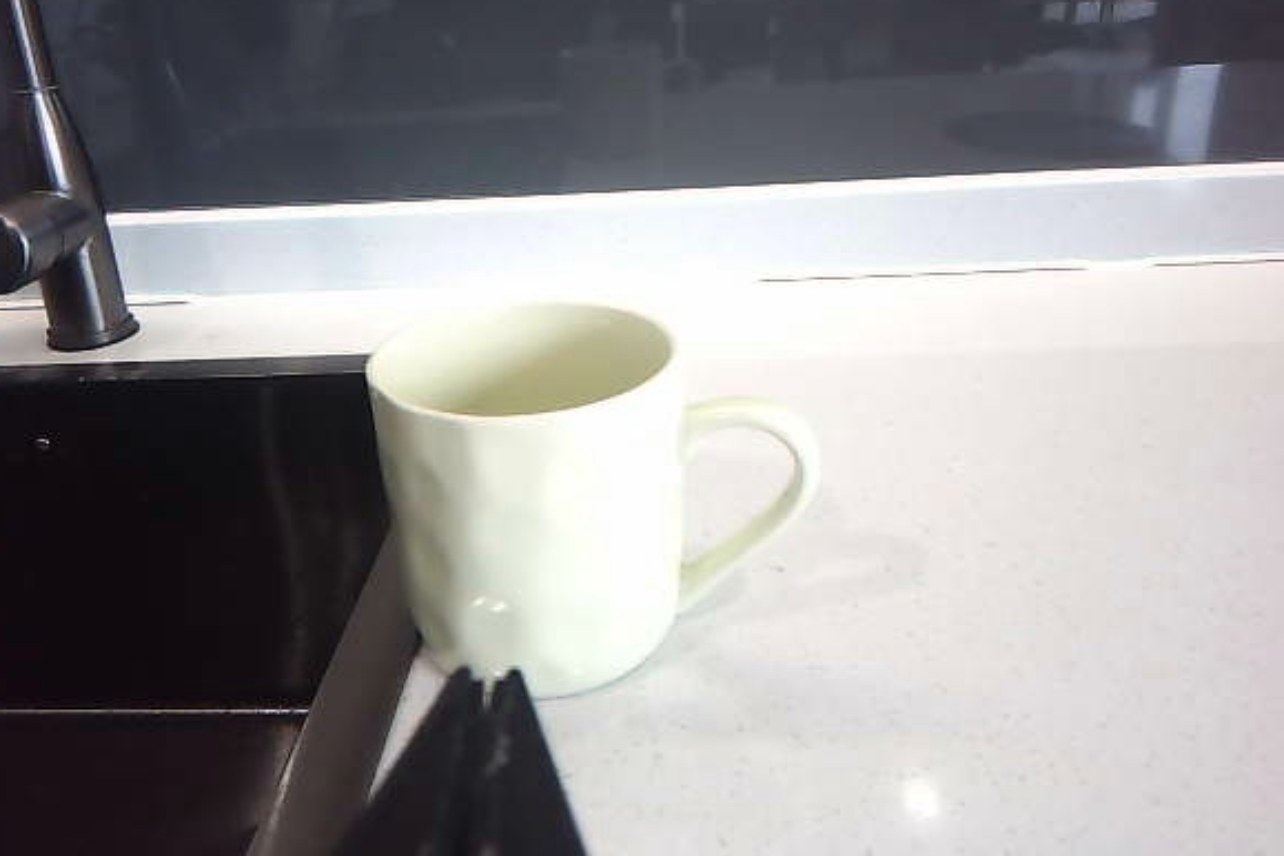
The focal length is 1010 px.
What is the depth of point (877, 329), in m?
0.527
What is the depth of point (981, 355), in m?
0.490
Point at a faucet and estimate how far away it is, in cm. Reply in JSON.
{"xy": [49, 236], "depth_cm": 52.1}
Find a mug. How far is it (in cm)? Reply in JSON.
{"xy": [537, 433], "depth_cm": 24.6}
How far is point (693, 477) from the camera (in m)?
0.394
